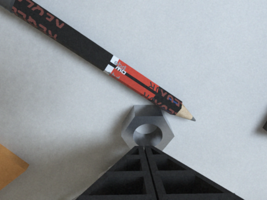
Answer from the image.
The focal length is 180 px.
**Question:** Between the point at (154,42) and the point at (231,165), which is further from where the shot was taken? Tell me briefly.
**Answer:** The point at (231,165) is further away.

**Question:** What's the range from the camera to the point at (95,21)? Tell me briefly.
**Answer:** The camera is 9.0 cm from the point at (95,21).

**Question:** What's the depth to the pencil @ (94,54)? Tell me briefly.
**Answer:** Maybe 8.7 cm.

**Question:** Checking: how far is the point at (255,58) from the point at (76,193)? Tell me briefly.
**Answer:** Close to 14.8 cm.

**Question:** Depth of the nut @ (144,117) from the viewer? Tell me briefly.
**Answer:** 9.8 cm, roughly.

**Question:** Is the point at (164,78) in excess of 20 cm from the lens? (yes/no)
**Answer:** no

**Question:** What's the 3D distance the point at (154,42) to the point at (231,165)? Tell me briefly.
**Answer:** About 10.2 cm apart.

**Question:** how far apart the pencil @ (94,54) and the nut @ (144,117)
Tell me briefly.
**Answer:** Somewhere around 4.1 cm.

